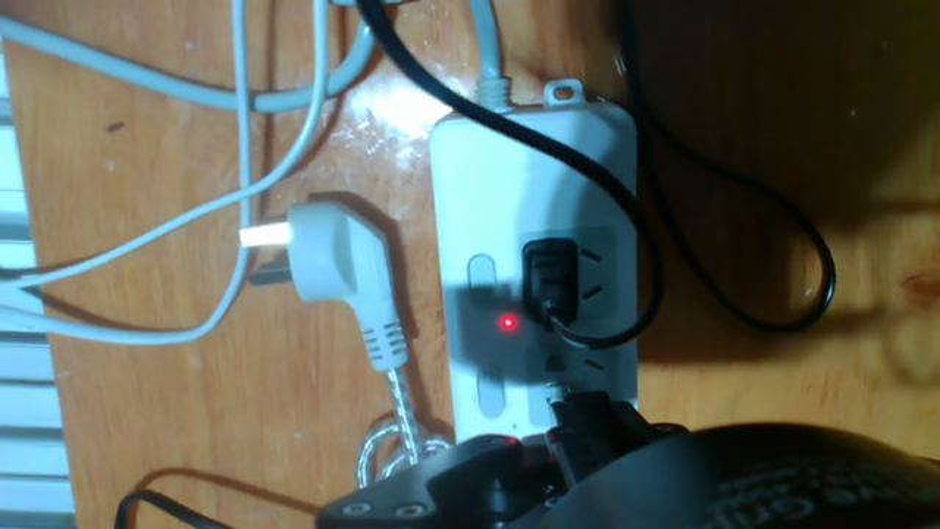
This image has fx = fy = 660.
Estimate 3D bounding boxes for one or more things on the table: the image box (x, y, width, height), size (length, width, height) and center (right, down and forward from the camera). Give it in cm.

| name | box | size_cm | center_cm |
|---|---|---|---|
| white power plug | [239, 201, 169, 171] | [7.4, 3.9, 3.5] | [-4.4, 0.1, 24.9] |

